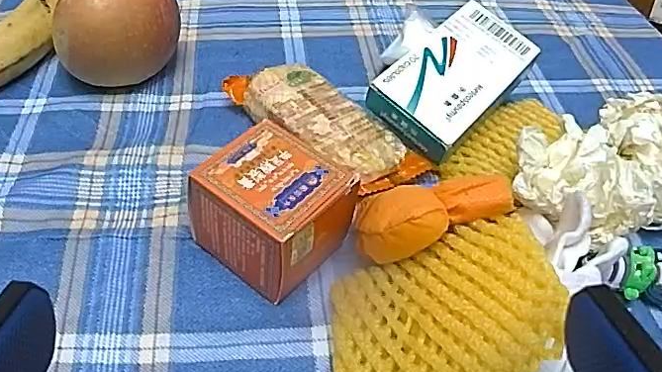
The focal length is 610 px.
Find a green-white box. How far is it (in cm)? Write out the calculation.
Pixel: (452, 72)
Edge pixels: (420, 47), (486, 110)
Size in the image = √((486 − 420)² + (110 − 47)²) = 91 px
Physical size ≈ 4.5 cm
Distance from the camera = focal length × physical size / size in the image = 610 × 4.5 / 91 = 30.2 cm
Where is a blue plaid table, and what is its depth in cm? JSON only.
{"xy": [123, 209], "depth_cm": 26.5}
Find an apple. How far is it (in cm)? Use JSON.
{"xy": [115, 24], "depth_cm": 29.5}
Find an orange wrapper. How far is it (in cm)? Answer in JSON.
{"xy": [425, 215], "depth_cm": 21.4}
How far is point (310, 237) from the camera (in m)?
0.22
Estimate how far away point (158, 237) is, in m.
0.25
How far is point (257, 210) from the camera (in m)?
0.21
